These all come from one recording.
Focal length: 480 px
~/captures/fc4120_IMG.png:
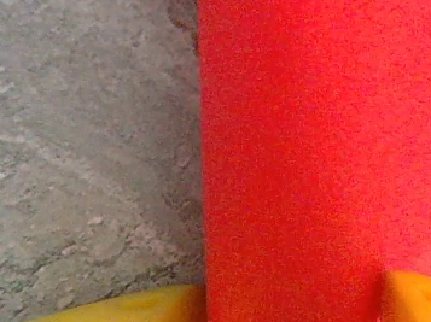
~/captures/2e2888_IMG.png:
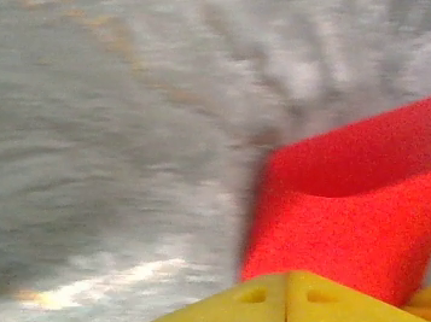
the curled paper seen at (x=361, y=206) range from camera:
15.2 cm.
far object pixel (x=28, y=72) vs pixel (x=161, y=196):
Pixel (x=161, y=196).
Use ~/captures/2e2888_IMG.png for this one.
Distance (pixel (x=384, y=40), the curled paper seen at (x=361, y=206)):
5.4 cm.
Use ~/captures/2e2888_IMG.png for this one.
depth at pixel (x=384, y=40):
13.3 cm.
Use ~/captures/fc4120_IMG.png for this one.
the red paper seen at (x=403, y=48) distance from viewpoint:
7.6 cm.
